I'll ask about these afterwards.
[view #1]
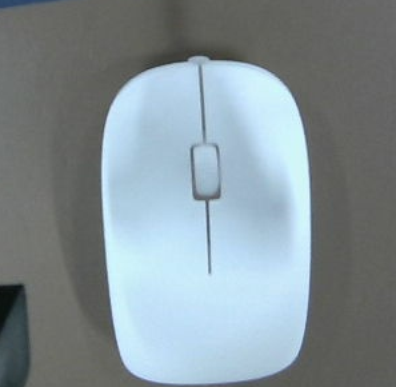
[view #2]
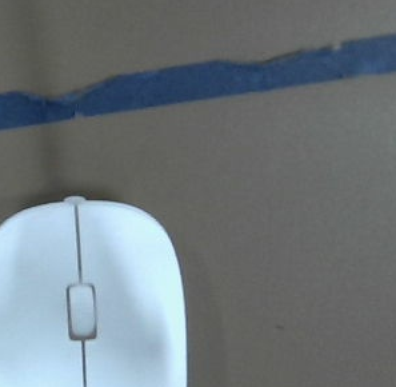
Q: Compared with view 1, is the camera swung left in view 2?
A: No.
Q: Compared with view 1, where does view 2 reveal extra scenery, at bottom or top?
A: Top.
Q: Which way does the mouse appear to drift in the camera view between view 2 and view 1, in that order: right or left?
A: Right.
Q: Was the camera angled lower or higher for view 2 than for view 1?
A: Higher.
